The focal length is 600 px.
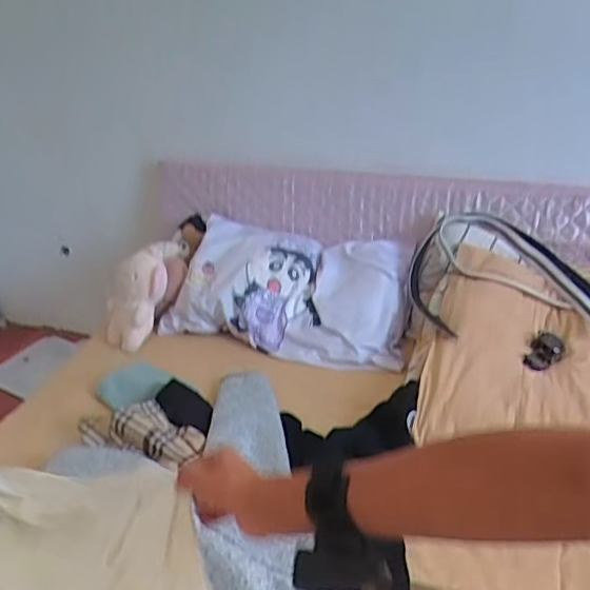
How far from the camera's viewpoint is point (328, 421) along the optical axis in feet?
4.673

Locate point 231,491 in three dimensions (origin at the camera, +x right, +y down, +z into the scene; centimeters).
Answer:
(-5.6, 17.3, 53.0)

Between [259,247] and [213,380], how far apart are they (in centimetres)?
35.8

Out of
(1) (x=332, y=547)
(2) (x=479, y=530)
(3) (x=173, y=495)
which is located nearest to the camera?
(2) (x=479, y=530)

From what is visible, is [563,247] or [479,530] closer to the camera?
[479,530]

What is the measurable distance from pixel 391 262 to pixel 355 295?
0.127 metres

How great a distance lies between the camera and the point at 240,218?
70.15 inches

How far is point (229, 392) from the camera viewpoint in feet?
4.288

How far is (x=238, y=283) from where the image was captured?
4.822ft

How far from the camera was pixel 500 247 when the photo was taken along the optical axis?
1.461 meters

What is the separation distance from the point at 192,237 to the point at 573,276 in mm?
947

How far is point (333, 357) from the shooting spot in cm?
142.6

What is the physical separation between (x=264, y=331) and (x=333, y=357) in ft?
0.587

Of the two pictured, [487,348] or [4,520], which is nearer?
[4,520]

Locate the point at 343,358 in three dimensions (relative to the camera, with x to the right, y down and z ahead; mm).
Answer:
(115, 150, 1420)

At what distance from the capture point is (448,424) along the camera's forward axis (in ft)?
3.865

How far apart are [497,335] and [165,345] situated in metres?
0.773

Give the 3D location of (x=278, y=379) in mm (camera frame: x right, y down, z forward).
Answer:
(-39, 202, 1441)

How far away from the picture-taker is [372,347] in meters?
1.415

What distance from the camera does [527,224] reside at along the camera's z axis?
1501mm

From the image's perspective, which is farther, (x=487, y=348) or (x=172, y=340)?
(x=172, y=340)

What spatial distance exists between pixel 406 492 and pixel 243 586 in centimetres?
51.3

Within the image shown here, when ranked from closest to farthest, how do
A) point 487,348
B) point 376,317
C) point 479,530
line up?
1. point 479,530
2. point 487,348
3. point 376,317
